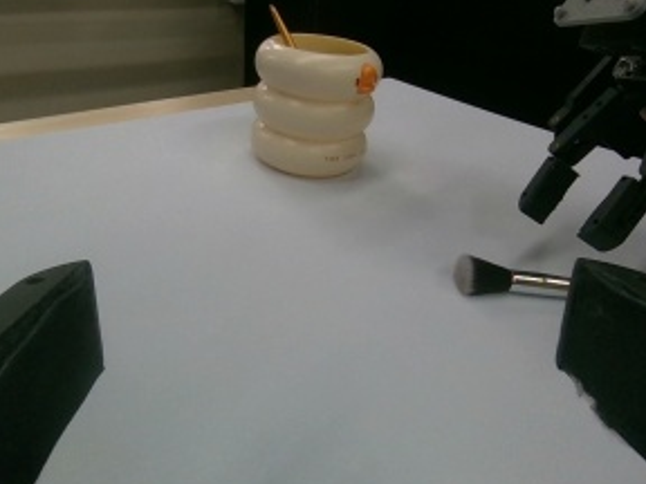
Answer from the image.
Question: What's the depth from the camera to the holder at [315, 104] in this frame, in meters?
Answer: Approximately 0.368 meters.

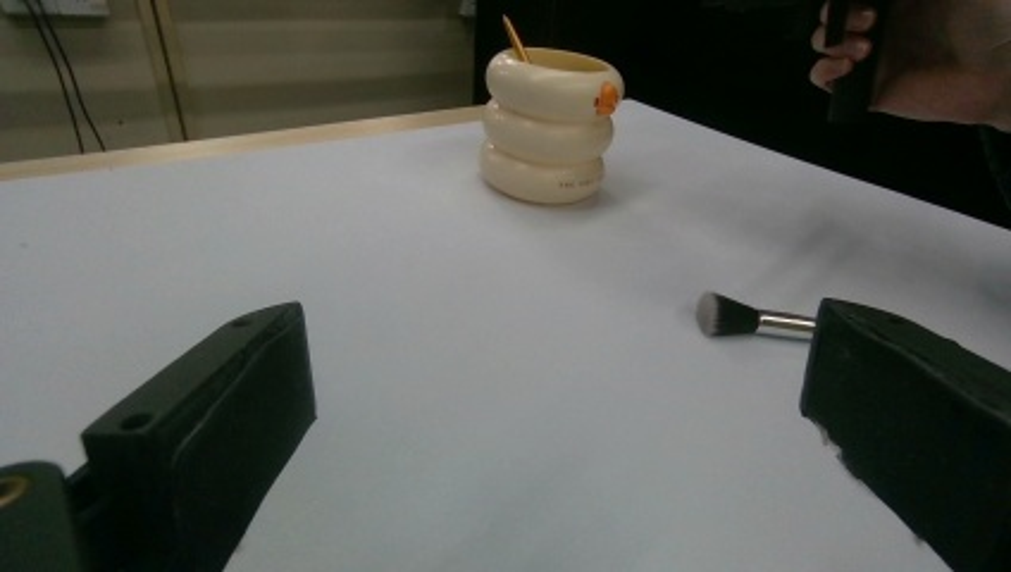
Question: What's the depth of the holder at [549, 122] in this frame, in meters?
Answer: Approximately 0.361 meters.

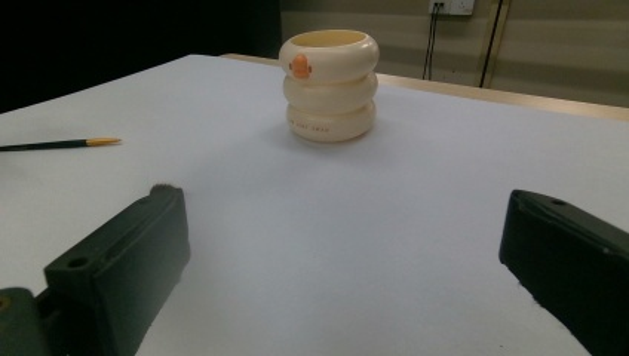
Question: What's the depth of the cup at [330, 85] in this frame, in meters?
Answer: Approximately 0.314 meters.

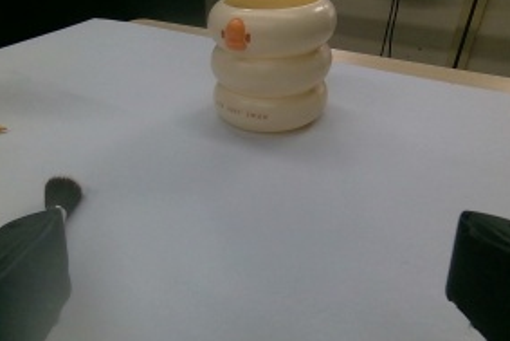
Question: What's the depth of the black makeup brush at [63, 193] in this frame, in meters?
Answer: Approximately 0.263 meters.

